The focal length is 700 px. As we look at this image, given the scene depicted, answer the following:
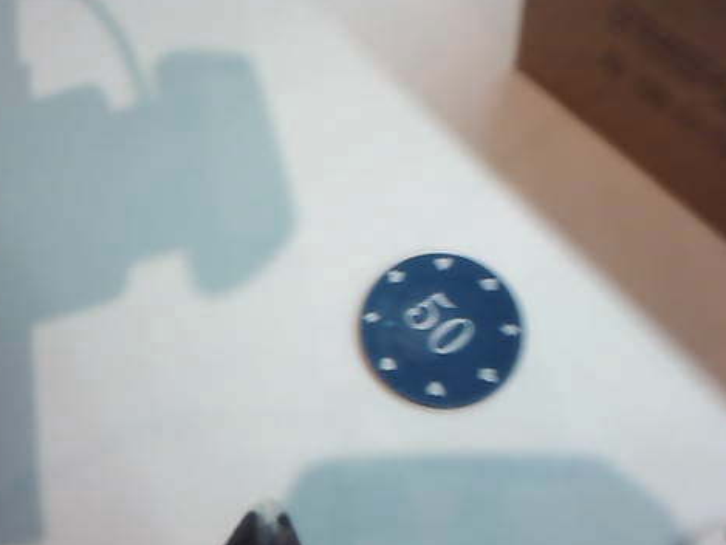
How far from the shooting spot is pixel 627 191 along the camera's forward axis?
0.597 feet

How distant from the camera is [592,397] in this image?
16.0 cm

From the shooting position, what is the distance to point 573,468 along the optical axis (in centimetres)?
15.4

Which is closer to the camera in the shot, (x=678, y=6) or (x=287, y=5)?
(x=678, y=6)

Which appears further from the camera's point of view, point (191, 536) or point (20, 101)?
point (20, 101)

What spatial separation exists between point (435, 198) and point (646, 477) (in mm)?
81

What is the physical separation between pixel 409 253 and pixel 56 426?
9.6 centimetres

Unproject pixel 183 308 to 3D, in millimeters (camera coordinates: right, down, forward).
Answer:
(-46, 9, 180)

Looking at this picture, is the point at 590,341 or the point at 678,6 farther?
the point at 590,341

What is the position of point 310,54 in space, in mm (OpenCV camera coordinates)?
(-16, -67, 215)

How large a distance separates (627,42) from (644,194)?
0.040 metres

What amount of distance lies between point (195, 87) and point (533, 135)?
102 millimetres

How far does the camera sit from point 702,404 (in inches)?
6.19

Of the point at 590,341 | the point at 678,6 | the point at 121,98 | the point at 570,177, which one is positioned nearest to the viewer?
the point at 678,6

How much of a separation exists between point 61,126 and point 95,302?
2.54 inches

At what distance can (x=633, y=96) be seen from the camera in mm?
169

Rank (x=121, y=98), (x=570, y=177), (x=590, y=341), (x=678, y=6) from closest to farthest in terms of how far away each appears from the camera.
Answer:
(x=678, y=6) < (x=590, y=341) < (x=570, y=177) < (x=121, y=98)

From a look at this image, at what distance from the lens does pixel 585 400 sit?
16.0 cm

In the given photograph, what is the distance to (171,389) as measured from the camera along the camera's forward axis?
6.70 inches

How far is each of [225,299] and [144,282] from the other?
2.3 centimetres

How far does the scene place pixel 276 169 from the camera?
196 mm

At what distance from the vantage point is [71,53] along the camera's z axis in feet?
0.743

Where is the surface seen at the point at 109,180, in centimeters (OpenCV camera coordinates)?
(-7.4, -2.7, 20.1)
